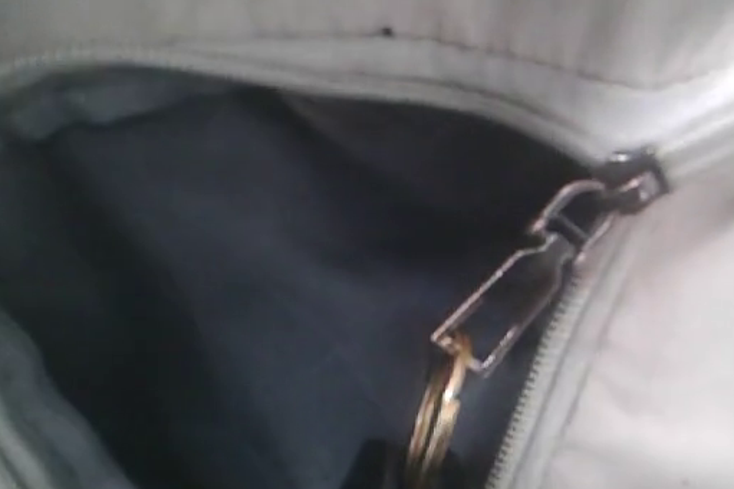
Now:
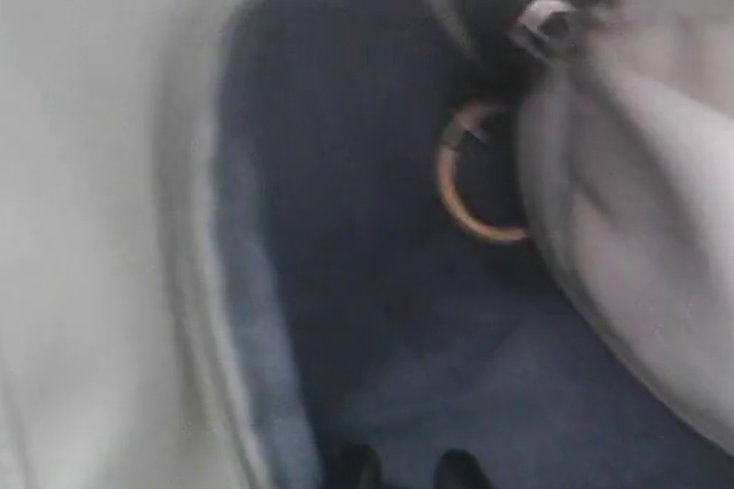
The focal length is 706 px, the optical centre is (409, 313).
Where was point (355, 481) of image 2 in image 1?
on the gripper
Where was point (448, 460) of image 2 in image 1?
on the gripper
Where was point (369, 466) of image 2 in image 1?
on the gripper
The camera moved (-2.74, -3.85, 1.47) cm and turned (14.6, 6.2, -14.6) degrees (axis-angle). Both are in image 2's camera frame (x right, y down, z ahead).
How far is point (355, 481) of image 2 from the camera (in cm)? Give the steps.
Match in image 1: it moves with the camera, so can't triangulate
Estimated depth ~ 10.2 cm
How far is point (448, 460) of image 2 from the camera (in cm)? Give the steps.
Match in image 1: it moves with the camera, so can't triangulate
Estimated depth ~ 11.1 cm
